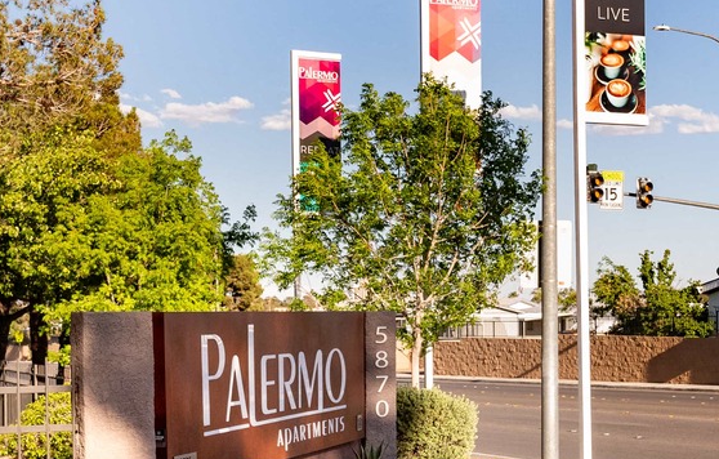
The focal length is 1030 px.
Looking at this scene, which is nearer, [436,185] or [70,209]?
[436,185]

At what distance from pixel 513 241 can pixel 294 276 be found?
357cm

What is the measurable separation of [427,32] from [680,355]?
2645 cm

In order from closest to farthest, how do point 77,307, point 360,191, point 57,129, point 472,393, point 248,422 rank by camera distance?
point 248,422, point 360,191, point 77,307, point 57,129, point 472,393

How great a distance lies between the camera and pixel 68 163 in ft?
82.8

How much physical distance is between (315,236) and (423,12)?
13.9 ft

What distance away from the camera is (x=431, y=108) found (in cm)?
1646

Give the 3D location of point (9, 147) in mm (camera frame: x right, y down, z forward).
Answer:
(-8284, -1938, 24424)

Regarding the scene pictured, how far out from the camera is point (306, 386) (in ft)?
35.7

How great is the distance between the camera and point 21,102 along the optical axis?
22.8 m

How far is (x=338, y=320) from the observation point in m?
11.6

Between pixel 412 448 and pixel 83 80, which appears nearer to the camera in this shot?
pixel 412 448

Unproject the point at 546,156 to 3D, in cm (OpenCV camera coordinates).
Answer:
(216, -84, 1177)

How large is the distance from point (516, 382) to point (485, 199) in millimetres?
28169

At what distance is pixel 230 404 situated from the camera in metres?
9.57

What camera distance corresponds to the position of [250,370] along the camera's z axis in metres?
9.94

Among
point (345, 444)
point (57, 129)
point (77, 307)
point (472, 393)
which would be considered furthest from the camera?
point (472, 393)

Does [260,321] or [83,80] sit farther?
[83,80]

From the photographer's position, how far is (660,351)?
40.5 m

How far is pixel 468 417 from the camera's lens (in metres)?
14.3

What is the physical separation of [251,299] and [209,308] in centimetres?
3897

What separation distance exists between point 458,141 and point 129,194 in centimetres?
878

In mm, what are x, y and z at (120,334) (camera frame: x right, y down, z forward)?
(-1959, 861, 8445)
